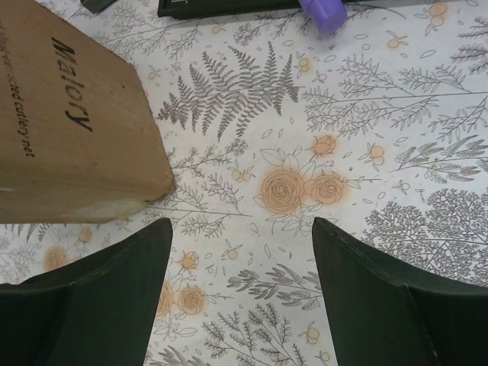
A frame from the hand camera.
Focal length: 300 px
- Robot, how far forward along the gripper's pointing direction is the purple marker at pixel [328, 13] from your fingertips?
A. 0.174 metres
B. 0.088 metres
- A
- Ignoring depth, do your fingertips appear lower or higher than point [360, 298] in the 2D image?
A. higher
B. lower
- A
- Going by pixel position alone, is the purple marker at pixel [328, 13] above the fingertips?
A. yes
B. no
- A
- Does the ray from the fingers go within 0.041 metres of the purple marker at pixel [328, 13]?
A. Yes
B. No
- B
